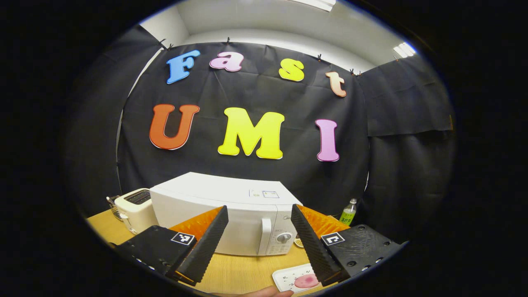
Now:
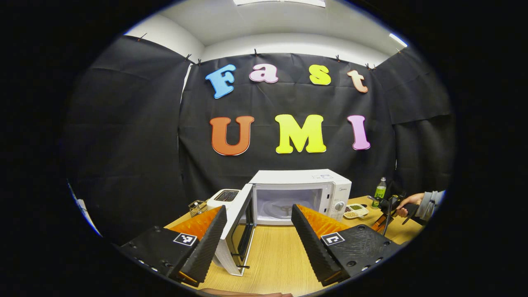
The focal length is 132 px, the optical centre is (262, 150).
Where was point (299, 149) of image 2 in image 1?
[247, 152]
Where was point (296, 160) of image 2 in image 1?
[242, 165]
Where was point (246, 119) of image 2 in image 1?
[190, 108]
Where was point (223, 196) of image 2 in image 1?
[138, 197]
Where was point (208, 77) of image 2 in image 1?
[169, 62]
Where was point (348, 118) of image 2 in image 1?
[316, 121]
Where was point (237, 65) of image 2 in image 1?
[203, 51]
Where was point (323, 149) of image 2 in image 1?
[279, 156]
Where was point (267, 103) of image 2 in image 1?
[219, 93]
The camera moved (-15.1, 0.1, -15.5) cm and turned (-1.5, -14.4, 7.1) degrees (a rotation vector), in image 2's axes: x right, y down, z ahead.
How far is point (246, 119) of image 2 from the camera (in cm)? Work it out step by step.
Match in image 1: (190, 108)
Lens distortion: too large to triangulate
Estimated depth ≈ 84.0 cm
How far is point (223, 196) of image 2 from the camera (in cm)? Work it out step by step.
Match in image 1: (138, 197)
Lens distortion: too large to triangulate
Estimated depth ≈ 49.4 cm
